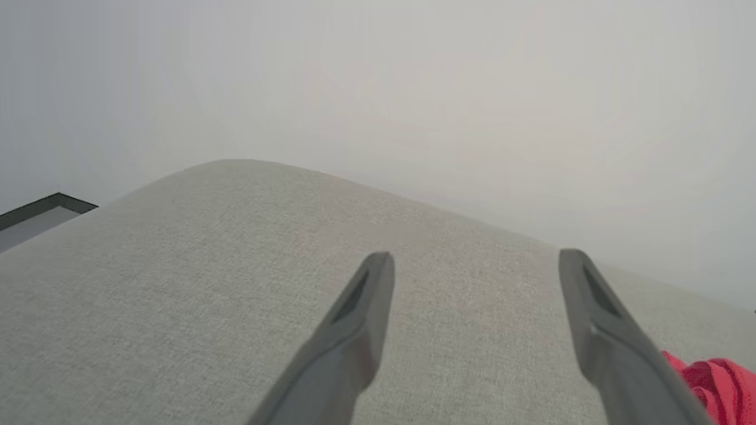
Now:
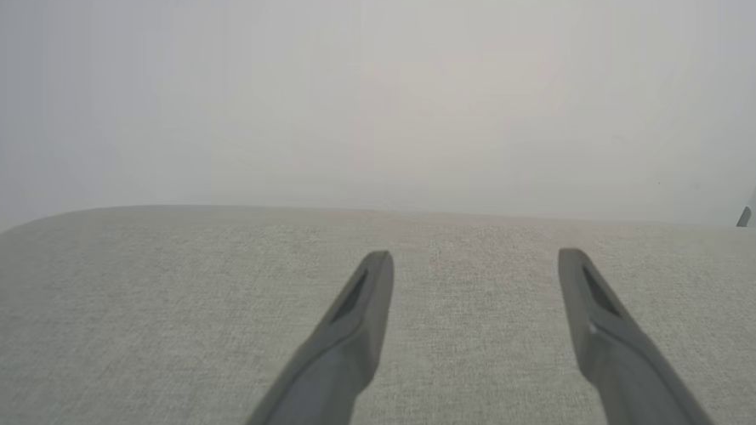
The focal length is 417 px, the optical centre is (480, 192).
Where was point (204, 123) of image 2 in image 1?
[354, 122]
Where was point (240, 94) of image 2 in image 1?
[388, 108]
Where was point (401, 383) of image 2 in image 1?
[504, 315]
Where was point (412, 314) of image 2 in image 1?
[511, 282]
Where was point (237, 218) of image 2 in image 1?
[394, 195]
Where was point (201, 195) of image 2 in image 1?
[331, 173]
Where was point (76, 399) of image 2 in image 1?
[319, 268]
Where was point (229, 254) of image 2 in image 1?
[393, 215]
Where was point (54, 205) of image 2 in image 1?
[221, 150]
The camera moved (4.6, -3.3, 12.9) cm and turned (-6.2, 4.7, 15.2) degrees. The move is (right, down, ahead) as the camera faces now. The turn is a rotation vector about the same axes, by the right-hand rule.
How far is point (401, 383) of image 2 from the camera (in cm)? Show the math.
In image 1: (504, 315)
Lens distortion: small
Without the rotation = (504, 315) rotated by (6.2, -4.7, -15.2) degrees = (495, 262)
Disparity in y = 262 - 383 = -121 px
Pixels from centre = 262 - 192 = 70 px
Depth = (focal length * move down - pixels from centre * move ahead) / disparity = (417 * (-3.3) - 70 * 12.9) / (-121) = (-1376.1 - 903) / (-121) = -2279.1 / (-121) = 18.8 cm
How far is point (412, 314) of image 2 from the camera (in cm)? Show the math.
In image 1: (511, 282)
Lens distortion: small
Without the rotation = (511, 282) rotated by (6.2, -4.7, -15.2) degrees = (493, 229)
Disparity in y = 229 - 314 = -85 px
Pixels from centre = 229 - 192 = 37 px
Depth = (focal length * move down - pixels from centre * move ahead) / disparity = (417 * (-3.3) - 37 * 12.9) / (-85) = (-1376.1 - 477.3) / (-85) = -1853.4 / (-85) = 21.8 cm
